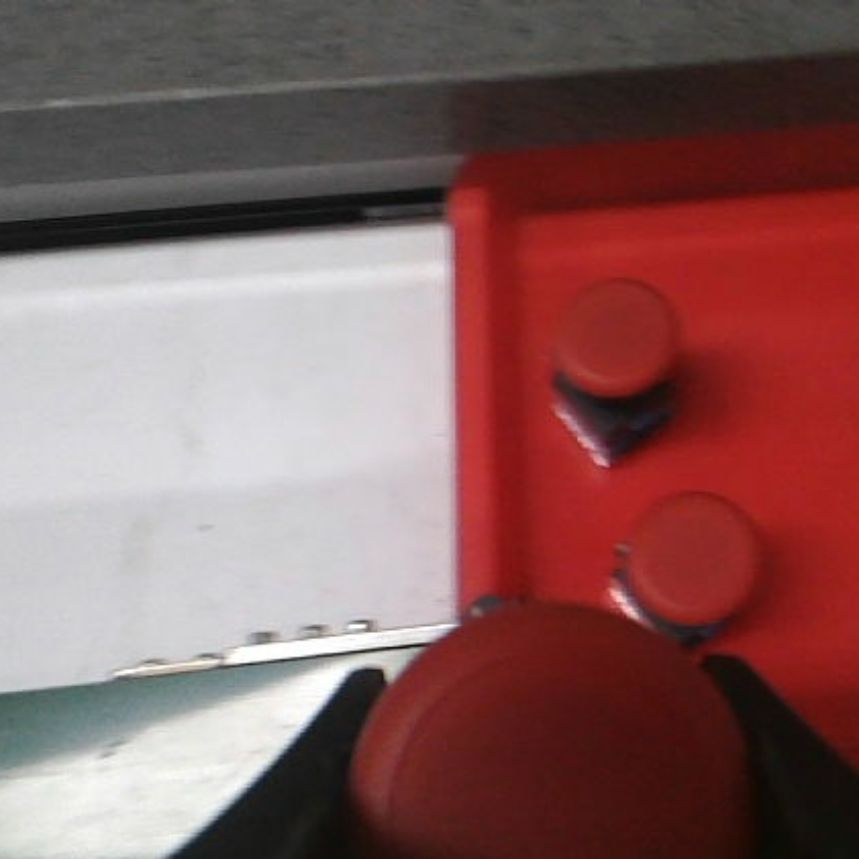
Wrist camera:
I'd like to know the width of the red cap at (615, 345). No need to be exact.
0.04 meters
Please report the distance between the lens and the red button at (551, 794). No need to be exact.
0.08 meters
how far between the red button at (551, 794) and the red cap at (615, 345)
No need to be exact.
0.22 meters
